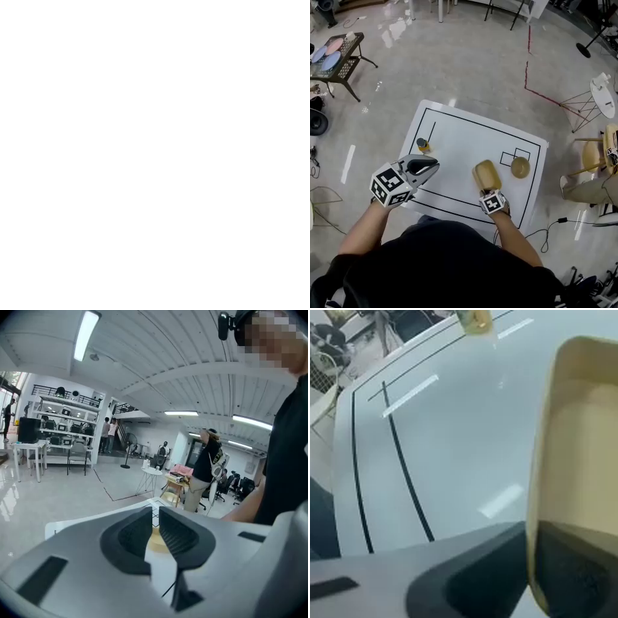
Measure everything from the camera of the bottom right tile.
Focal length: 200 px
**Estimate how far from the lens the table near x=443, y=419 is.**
24.8 cm.

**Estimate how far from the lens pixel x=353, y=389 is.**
41.2 cm.

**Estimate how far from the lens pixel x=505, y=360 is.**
24.6 cm.

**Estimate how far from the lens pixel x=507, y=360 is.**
24.5 cm.

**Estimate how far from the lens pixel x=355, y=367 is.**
278.5 cm.

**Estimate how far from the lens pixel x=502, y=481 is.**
18.2 cm.

